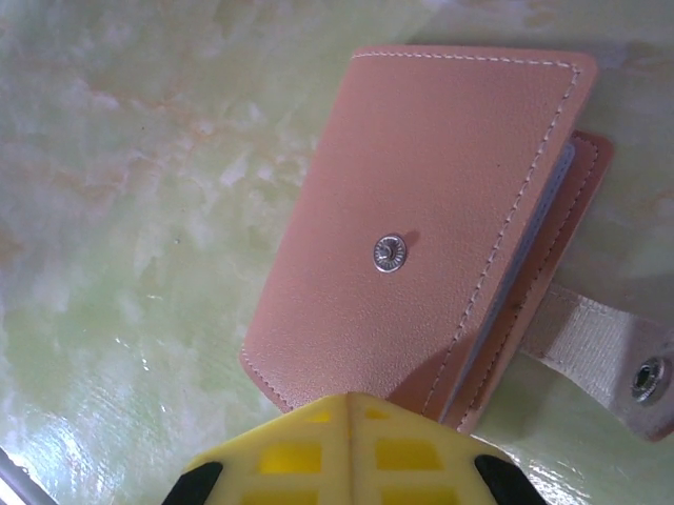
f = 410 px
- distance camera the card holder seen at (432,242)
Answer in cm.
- 10.0 centimetres
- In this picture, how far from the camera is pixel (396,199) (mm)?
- 107 millimetres
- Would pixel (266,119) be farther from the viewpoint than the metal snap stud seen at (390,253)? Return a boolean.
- true
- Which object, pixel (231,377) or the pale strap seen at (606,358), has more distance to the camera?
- pixel (231,377)
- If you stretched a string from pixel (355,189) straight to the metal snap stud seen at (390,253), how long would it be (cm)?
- 2.2 centimetres
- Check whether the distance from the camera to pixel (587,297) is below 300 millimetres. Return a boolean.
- true
